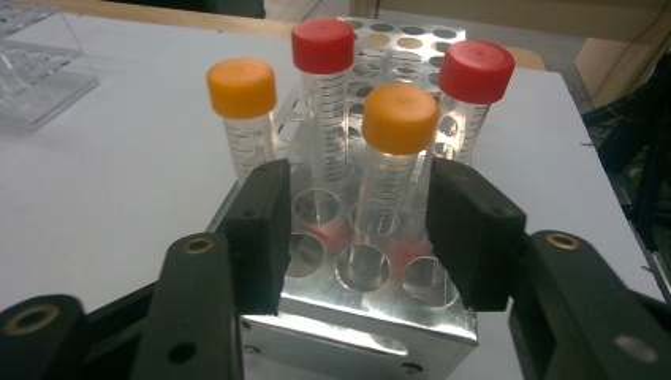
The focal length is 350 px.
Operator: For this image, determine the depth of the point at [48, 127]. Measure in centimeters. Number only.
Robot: 29
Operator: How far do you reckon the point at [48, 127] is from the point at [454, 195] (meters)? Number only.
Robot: 0.35
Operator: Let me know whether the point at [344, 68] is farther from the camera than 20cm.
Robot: No.
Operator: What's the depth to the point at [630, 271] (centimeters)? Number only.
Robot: 21
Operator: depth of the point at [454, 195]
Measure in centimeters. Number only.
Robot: 9
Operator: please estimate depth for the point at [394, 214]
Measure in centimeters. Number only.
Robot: 13
